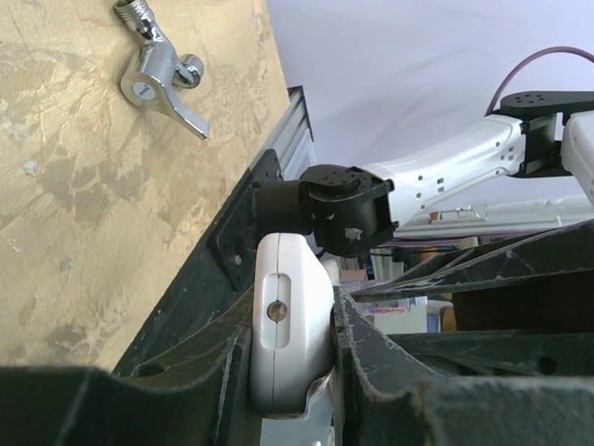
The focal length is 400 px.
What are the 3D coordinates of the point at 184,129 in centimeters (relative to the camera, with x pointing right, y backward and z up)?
(-9.4, -34.1, 7.8)

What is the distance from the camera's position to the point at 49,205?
21.7cm

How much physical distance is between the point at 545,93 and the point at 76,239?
0.51 metres

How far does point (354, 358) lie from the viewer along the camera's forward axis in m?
0.08

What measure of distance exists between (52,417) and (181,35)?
367 mm

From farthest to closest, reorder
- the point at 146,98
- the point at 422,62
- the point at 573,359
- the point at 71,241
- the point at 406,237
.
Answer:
the point at 406,237 → the point at 422,62 → the point at 146,98 → the point at 71,241 → the point at 573,359

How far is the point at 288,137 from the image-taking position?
1.968 feet

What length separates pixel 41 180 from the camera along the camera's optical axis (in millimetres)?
213

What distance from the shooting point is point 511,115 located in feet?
1.46

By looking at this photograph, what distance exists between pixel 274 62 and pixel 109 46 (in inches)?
13.10

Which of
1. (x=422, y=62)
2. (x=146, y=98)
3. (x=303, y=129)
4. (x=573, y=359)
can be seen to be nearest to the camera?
(x=573, y=359)

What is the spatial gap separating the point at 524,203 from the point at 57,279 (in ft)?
2.48

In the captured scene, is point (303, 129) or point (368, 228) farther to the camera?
point (303, 129)

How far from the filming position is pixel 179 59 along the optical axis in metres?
0.34

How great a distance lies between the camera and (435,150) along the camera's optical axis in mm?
441

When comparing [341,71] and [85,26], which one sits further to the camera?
[341,71]

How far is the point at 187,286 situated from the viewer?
334 mm

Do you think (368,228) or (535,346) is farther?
(368,228)

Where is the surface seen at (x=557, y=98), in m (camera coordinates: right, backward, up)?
(0.299, -0.436, 0.142)

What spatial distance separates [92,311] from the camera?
0.780ft

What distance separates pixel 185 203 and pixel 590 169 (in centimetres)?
36.3

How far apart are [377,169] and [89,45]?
268 mm

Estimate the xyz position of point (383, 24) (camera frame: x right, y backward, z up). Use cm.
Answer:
(13.0, -58.6, 29.5)
